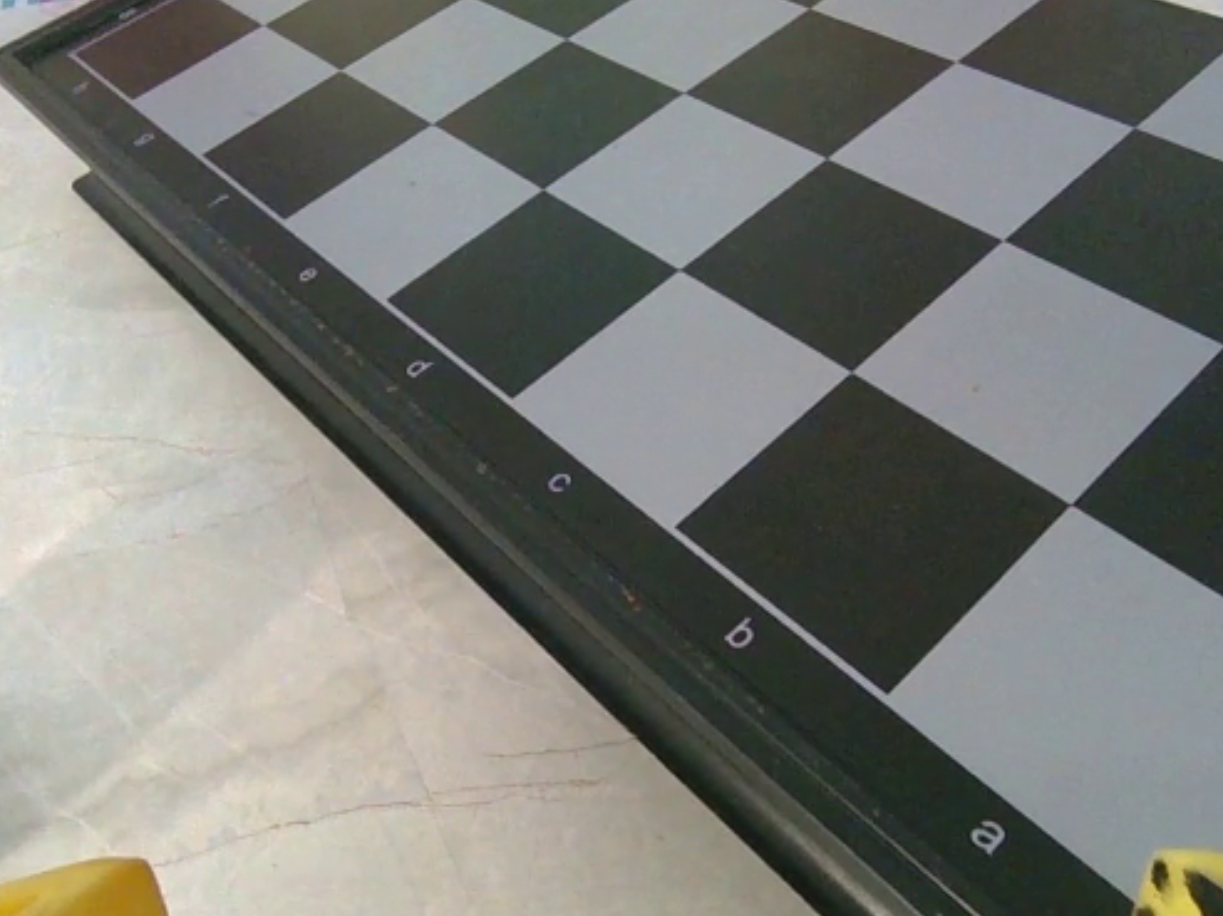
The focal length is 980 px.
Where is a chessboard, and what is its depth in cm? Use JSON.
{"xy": [844, 264], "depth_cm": 17.1}
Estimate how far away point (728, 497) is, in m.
0.15
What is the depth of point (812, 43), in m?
0.21
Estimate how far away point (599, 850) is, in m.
0.16
